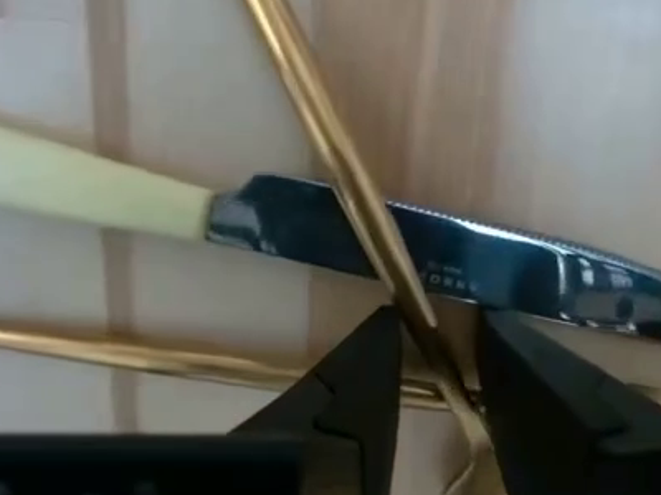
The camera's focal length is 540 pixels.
Question: Distance of the spot at pixel [213, 372] from the lens (inches)? Reply in plain English.
Answer: 4.4 inches from the camera.

Question: Determine the distance from the knife located at [485, 274] to the slim gold stem located at [418, 309]. Report lengths in inches. Reply in plain English.
Answer: Approximately 0.5 inches.

Question: Which one's further back, the slim gold stem located at [418, 309] or the spot at pixel [35, 416]? Reply in plain English.
Answer: The spot at pixel [35, 416] lies farther out.

